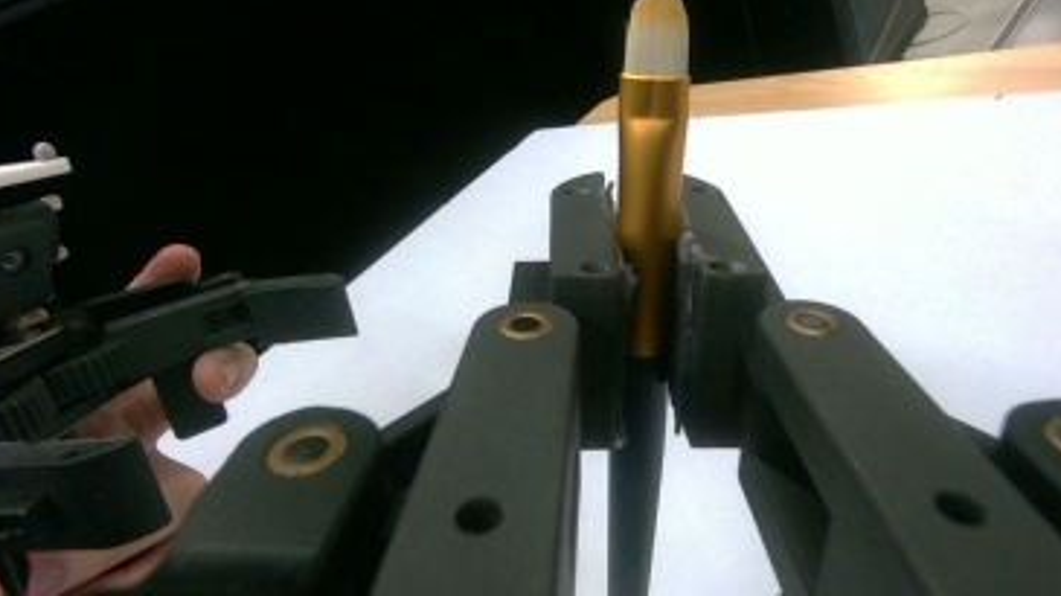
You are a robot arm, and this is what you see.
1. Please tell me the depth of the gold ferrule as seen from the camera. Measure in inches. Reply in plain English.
Maybe 3.6 in.
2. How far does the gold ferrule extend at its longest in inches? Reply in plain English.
Roughly 1.7 in.
